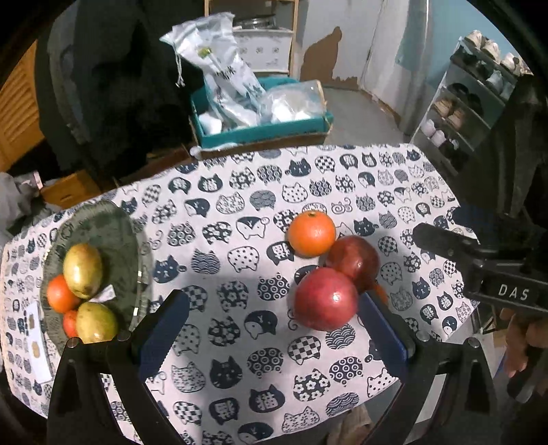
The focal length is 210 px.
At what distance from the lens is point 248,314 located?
23.7 centimetres

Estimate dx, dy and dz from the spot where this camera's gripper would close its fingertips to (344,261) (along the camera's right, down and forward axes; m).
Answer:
(0.080, -0.001, 0.093)

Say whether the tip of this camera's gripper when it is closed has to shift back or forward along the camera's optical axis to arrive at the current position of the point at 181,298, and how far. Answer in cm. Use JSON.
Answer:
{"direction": "back", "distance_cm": 3.1}

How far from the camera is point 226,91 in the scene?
432 mm

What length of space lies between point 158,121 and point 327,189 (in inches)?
20.21

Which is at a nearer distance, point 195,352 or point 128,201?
point 195,352

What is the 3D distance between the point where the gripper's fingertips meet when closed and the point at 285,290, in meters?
0.14

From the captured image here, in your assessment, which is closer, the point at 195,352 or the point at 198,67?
the point at 195,352

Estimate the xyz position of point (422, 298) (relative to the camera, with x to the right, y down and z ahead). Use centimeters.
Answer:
(23.7, 10.6, 25.8)

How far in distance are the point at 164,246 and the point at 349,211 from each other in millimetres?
288

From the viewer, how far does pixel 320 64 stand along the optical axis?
124.2 cm

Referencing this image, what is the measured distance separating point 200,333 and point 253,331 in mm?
62

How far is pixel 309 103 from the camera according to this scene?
480mm

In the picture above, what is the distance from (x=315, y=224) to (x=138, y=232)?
0.25 meters

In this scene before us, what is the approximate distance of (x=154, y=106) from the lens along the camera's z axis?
439 mm

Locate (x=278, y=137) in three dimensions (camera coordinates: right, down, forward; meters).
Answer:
(0.016, -0.232, 0.484)

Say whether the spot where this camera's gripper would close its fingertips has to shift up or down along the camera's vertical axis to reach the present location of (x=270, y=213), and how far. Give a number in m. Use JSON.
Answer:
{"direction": "up", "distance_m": 0.061}

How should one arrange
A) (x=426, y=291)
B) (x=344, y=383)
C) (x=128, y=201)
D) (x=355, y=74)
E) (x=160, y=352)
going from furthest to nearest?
(x=355, y=74)
(x=128, y=201)
(x=426, y=291)
(x=344, y=383)
(x=160, y=352)

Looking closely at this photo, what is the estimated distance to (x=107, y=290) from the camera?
0.23 meters

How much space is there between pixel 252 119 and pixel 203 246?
1.244ft

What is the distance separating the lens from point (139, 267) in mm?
195

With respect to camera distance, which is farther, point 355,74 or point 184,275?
point 355,74

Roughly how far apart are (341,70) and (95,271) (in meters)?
1.96

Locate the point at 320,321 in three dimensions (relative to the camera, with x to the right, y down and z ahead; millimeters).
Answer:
(49, 91, 194)

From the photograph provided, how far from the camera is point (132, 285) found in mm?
235

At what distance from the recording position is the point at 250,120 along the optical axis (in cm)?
47.9

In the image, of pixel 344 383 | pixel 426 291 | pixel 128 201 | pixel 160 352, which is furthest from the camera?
pixel 128 201
